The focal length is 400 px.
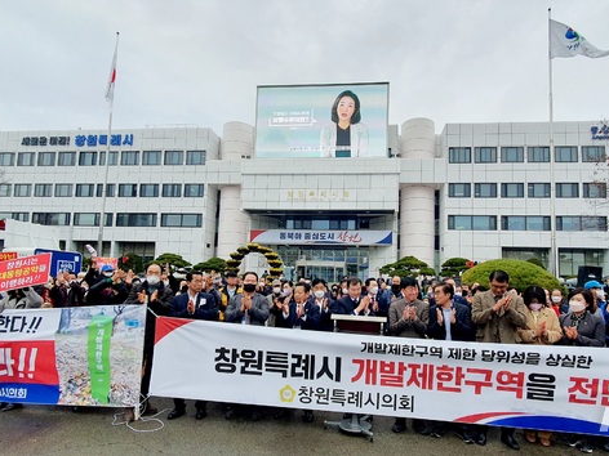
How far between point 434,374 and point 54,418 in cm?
447

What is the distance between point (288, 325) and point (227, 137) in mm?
37582

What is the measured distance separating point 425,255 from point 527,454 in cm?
3362

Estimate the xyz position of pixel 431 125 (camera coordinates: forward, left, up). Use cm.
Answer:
(3852, -1256, 1008)

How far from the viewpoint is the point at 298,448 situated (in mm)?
4150

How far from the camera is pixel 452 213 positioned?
36.4 metres

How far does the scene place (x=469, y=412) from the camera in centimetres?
419

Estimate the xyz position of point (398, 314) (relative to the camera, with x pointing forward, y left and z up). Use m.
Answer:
(5.05, -1.21, -1.11)

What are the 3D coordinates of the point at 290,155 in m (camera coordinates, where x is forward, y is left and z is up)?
(37.80, 1.15, 6.88)

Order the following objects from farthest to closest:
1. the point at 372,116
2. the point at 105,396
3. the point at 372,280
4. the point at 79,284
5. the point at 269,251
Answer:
the point at 372,116 > the point at 269,251 > the point at 372,280 > the point at 79,284 > the point at 105,396

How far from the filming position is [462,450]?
4.12 metres

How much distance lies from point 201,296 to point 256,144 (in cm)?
3403

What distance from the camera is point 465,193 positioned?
3645cm

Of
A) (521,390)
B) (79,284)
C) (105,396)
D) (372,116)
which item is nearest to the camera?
(521,390)

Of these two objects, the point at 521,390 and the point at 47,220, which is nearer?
the point at 521,390

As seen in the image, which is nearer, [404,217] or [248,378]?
[248,378]

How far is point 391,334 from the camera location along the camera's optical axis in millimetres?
5010

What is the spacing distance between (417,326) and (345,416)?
1384mm

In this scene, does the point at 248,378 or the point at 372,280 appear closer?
the point at 248,378

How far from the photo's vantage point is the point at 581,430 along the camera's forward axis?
13.1 ft

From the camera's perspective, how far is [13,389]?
16.7 ft

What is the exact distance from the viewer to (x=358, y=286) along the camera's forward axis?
661 centimetres

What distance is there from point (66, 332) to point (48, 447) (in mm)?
1341
